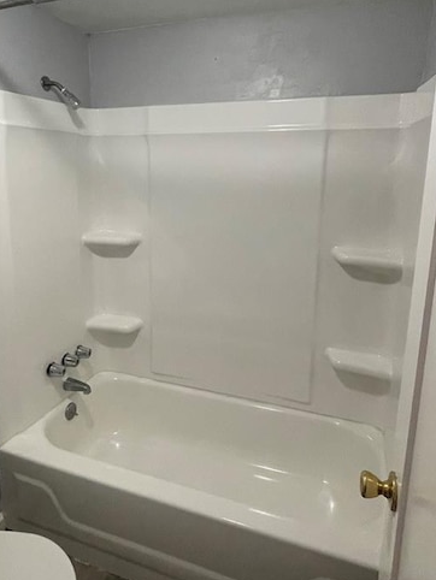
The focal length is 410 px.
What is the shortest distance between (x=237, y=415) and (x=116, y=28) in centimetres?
203

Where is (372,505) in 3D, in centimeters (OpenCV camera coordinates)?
(61, 85, 184)

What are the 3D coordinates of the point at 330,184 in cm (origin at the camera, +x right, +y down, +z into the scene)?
(48, -47, 179)

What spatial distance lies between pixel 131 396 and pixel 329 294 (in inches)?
46.5

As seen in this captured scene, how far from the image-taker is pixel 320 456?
2.05 metres

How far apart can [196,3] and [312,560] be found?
207 cm

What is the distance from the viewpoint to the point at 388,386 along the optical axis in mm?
1888

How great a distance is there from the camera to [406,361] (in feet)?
2.72

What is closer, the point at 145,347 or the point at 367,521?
the point at 367,521

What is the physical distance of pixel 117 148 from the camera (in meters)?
2.00

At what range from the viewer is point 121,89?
6.62ft

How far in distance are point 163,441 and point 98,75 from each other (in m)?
1.96

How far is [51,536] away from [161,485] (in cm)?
62

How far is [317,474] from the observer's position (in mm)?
2064

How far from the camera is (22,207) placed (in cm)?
163

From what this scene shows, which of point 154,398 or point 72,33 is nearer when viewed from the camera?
point 72,33

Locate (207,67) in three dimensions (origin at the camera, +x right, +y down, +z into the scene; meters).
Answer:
(-0.05, -1.08, 1.88)

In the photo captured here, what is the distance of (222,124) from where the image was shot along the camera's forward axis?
1.84 m

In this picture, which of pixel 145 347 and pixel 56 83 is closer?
pixel 56 83

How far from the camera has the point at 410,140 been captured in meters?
1.58

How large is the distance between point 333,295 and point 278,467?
0.87 meters
